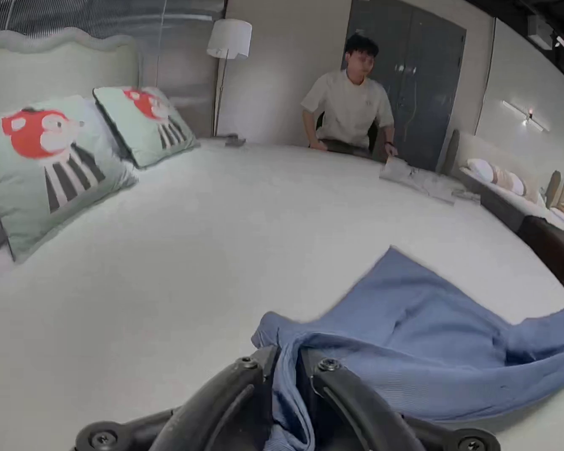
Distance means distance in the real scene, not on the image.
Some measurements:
Measured point to point, the spot at pixel 327,369 and the spot at pixel 276,94 are 2.76 metres apart.
The z-distance from the camera to the spot at pixel 156,80 is 1.39 metres.
Looking at the spot at pixel 396,191 and the spot at pixel 493,210, the one further back is the spot at pixel 493,210.
